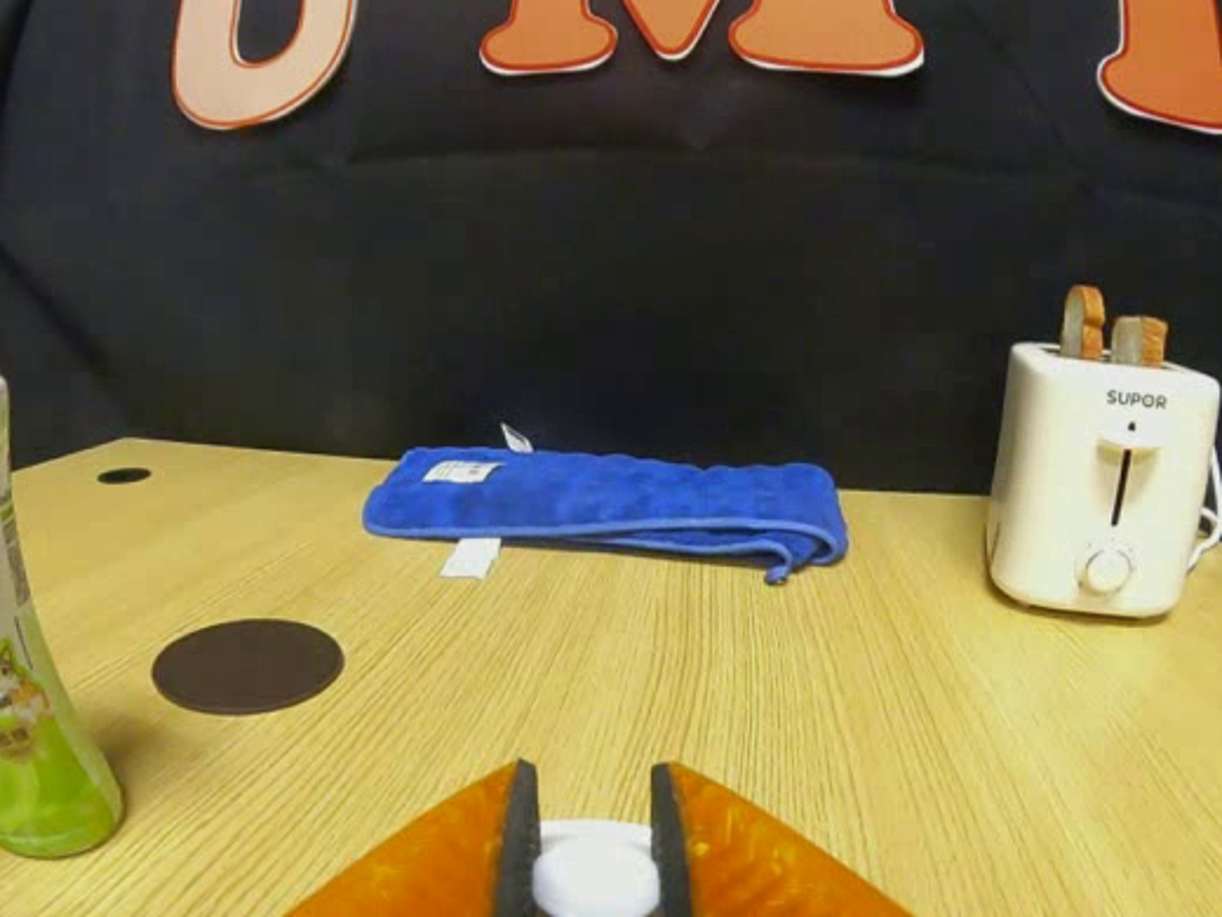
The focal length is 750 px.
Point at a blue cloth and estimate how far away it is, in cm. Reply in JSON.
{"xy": [551, 494], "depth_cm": 55.0}
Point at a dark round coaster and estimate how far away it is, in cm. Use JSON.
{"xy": [259, 666], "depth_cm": 32.1}
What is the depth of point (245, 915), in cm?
16.4
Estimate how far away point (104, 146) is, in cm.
70.7
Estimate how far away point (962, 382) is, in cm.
58.6
